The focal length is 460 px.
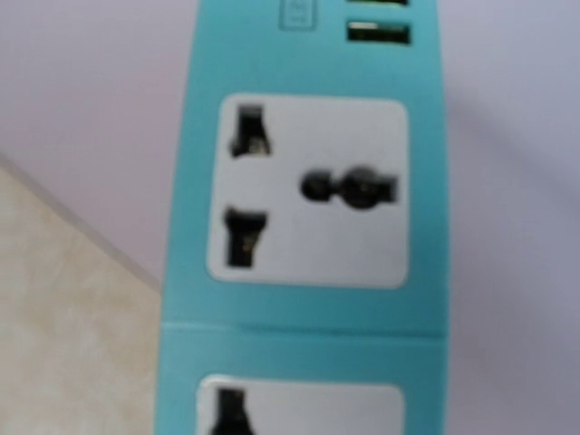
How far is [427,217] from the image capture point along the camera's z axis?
83 mm

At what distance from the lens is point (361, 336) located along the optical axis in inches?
3.07

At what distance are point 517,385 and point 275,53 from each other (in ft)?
0.939

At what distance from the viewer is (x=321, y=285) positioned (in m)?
0.080

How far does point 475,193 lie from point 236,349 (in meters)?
0.198

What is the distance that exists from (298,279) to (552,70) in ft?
0.608

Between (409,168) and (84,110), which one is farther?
(84,110)

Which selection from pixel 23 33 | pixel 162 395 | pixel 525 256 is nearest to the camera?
pixel 162 395

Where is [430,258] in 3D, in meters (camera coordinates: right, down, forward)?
(0.026, 0.007, 0.081)

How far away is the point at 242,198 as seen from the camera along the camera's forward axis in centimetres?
8.4

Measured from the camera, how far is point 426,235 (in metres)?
0.082

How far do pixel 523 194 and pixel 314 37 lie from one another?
183 millimetres

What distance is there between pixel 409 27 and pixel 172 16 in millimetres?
219

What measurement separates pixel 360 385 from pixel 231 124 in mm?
53

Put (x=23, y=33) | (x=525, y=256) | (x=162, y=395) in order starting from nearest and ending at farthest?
(x=162, y=395)
(x=525, y=256)
(x=23, y=33)

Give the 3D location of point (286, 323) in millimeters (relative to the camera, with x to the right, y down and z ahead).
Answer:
(0, 18, 79)

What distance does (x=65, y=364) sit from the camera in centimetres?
31.2

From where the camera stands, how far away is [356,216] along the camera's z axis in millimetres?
82

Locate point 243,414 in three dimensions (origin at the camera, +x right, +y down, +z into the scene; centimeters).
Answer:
(-0.7, 3.5, 7.8)

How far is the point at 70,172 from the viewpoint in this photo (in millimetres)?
384

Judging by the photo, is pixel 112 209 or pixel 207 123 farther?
pixel 112 209

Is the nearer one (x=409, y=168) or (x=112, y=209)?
(x=409, y=168)

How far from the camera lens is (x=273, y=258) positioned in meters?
0.081
